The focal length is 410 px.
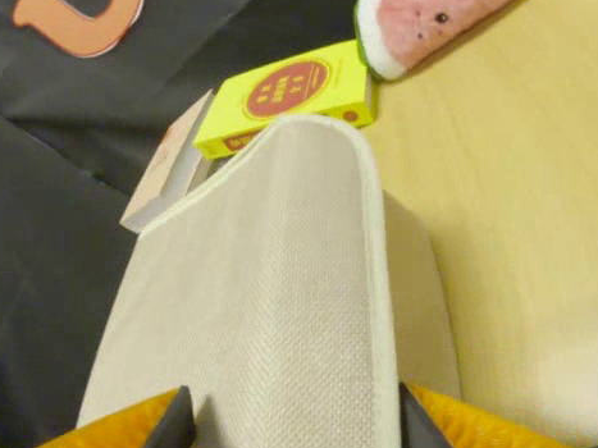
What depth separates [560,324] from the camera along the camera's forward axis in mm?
205

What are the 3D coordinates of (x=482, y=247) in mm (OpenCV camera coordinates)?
(134, 21, 283)

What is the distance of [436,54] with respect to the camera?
1.581 ft

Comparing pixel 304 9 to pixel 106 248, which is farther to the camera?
pixel 106 248

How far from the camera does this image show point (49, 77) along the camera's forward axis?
83.9 cm

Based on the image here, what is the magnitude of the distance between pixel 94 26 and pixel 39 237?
59.0 cm

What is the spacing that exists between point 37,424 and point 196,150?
0.802m

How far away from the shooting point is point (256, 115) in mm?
546

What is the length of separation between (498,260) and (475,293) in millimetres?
32

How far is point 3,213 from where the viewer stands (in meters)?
0.818

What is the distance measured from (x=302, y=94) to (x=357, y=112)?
9.2 centimetres

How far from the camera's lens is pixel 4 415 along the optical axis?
2.124 feet

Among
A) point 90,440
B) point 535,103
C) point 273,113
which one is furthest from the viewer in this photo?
point 273,113

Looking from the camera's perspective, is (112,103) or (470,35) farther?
(112,103)

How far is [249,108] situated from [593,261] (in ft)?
1.611

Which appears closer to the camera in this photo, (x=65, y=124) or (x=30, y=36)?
(x=30, y=36)

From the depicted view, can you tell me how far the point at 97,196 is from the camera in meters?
1.014

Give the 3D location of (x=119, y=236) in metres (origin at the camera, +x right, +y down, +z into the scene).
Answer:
(-0.473, 0.040, 1.022)

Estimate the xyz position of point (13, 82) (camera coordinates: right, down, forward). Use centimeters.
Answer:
(-76.2, -42.0, 83.8)

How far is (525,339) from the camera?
21.8cm

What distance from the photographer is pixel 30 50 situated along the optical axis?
782mm

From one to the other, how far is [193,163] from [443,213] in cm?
40.5

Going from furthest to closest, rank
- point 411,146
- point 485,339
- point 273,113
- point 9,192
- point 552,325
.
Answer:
point 9,192
point 273,113
point 411,146
point 485,339
point 552,325
